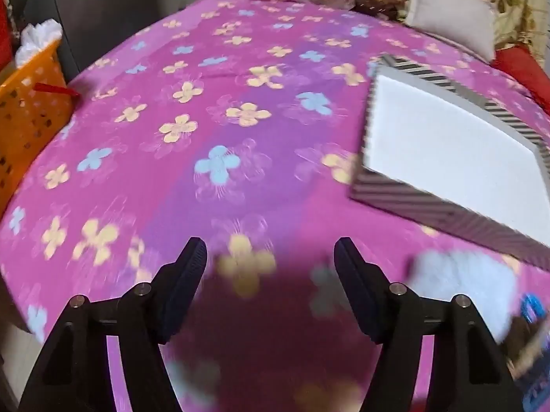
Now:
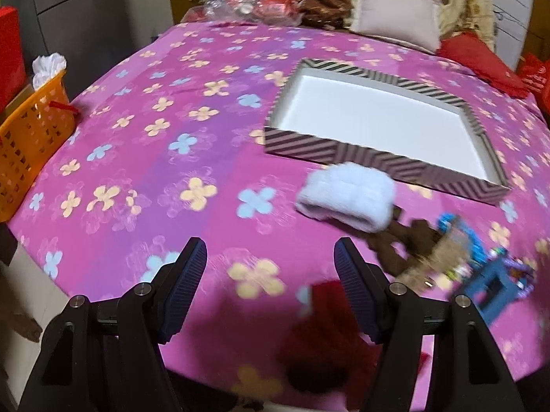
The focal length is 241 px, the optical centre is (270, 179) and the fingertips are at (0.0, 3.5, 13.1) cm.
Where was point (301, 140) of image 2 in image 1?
[413, 196]
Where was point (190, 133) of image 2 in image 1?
[229, 146]
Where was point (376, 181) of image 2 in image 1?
[505, 286]
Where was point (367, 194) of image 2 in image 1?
[497, 306]
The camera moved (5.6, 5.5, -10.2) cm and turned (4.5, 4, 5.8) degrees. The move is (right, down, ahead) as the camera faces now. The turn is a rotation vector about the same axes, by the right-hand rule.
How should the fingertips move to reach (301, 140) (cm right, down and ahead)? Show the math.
Same point in image 1: (413, 196)
Lens distortion: too large to triangulate
Depth by eye ≈ 24.8 cm
Right of the camera = (x - centre x) × depth / focal length = (301 - 270) × 24.8 / 241 = 3.2 cm
Down from the camera = (y - centre y) × depth / focal length = (140 - 179) × 24.8 / 241 = -4.0 cm
Offset = (right, down, depth) - fingertips = (3.2, -4.0, 24.8) - (0.0, 3.5, 13.1) = (3.2, -7.5, 11.7) cm
Between the fingers? no
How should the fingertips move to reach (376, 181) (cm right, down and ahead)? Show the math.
Same point in image 1: (505, 286)
Lens distortion: too large to triangulate
Depth by eye ≈ 18.5 cm
Right of the camera ≈ 8.7 cm
Down from the camera ≈ 0.2 cm
Offset = (right, down, depth) - fingertips = (8.7, 0.2, 18.5) - (0.0, 3.5, 13.1) = (8.7, -3.3, 5.4) cm
Between the fingers? no
